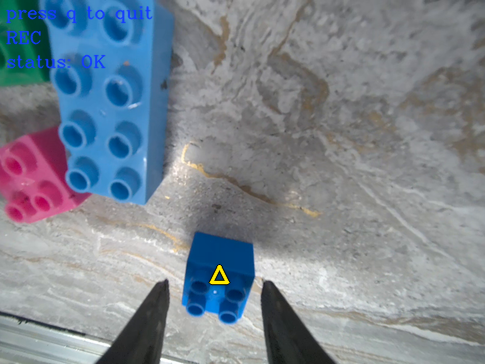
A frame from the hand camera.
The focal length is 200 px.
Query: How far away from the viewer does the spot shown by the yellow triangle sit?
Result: 9.3 cm
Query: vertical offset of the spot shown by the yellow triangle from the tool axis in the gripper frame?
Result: up 1.0 cm
